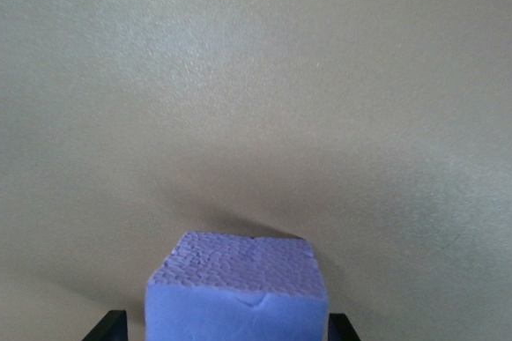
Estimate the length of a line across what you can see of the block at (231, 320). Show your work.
Actual size ≈ 5.9 cm
Opposite edges: (145, 320), (325, 320)
Size in pixels = 325 - 145 = 180 px
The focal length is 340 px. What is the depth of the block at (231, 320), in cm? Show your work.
Depth = focal length * actual size / size in pixels = 340 * 5.9 / 180 = 11.1 cm
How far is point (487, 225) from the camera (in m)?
0.16
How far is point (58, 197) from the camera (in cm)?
16.5
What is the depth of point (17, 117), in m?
0.16
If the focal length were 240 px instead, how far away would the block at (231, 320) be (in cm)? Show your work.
Depth = focal length * actual size / size in pixels = 240 * 5.9 / 180 = 7.9 cm
